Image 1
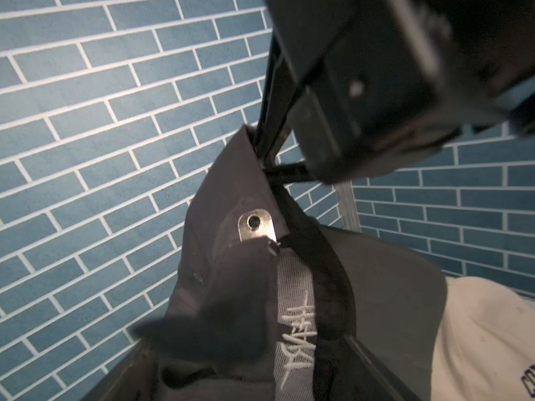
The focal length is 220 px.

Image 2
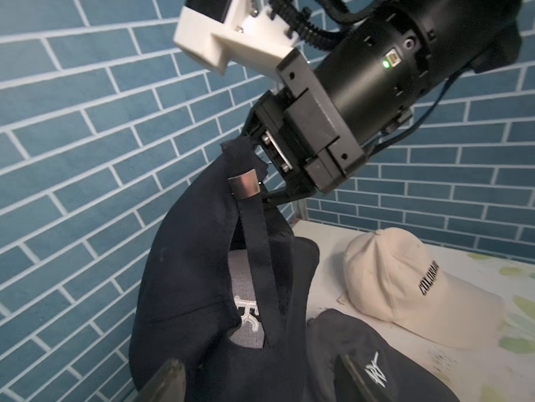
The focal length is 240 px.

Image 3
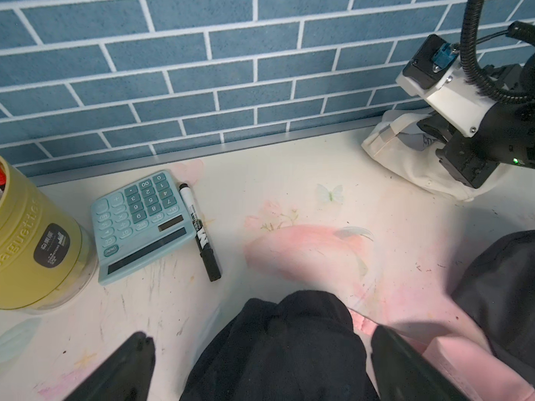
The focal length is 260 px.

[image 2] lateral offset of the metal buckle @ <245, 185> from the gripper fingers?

Left: 0.3 in.

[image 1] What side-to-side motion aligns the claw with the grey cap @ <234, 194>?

Left: 0.2 in.

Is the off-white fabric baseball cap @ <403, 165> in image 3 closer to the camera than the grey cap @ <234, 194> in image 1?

No.

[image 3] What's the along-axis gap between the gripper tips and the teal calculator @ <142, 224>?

8.7 in.

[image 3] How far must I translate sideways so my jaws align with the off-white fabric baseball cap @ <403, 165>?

Right: 8.2 in.

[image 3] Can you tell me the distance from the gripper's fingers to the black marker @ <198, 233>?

10.4 in.

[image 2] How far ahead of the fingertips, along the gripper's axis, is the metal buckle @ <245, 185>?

3.2 in.

